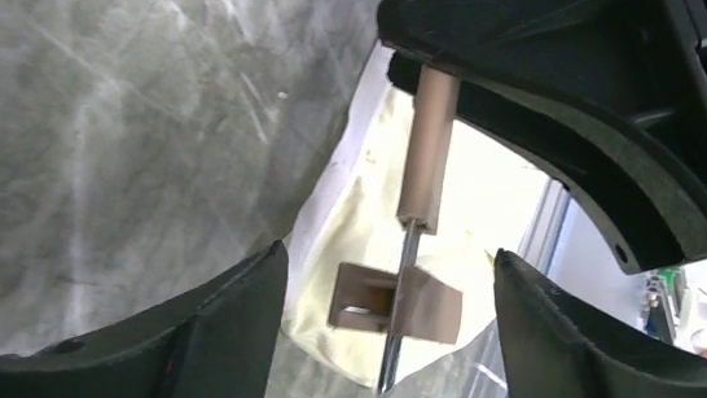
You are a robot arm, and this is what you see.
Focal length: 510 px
### how far is the brown clip away from the gripper tips
Answer in a sentence.
I'd put it at 1.4cm.

### Work out how far left or right the cloth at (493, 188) is from the claw. Tell me briefly.
Best guess: 6.5cm to the right.

### Along the approach direction, how far is the cloth past the fingertips? Tell me briefly.
Estimated 16.2cm.

